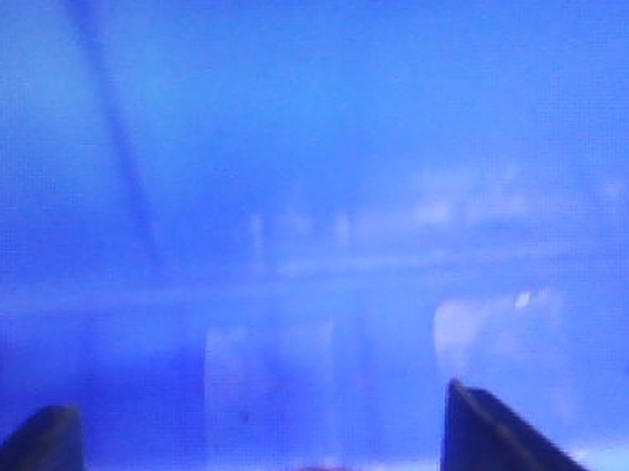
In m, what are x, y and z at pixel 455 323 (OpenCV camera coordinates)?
(0.033, 0.021, 0.191)

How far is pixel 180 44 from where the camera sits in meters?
0.105

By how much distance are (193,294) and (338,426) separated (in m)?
0.045

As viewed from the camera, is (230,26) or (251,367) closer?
(230,26)

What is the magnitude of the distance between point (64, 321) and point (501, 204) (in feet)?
0.316

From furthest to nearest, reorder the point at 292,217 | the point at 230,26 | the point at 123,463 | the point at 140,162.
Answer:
the point at 123,463
the point at 292,217
the point at 140,162
the point at 230,26

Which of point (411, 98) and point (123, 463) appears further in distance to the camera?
point (123, 463)

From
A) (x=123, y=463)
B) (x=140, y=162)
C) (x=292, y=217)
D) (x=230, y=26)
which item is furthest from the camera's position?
(x=123, y=463)

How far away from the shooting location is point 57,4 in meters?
0.097

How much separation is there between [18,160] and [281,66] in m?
0.044

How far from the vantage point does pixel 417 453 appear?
17.9cm

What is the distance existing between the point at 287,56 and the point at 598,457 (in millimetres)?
122

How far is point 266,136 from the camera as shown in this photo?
124mm

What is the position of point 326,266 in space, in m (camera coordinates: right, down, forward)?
(0.003, 0.006, 0.167)

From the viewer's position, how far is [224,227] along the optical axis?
14.7cm

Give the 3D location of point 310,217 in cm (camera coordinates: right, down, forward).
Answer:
(-0.1, -0.3, 14.8)

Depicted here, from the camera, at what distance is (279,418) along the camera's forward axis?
0.590 ft

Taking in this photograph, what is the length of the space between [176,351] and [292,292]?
0.098ft

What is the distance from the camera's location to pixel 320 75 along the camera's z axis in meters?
0.114

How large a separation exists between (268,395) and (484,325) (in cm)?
5.4

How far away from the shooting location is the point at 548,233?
0.166 metres

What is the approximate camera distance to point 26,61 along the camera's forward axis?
10.4 cm
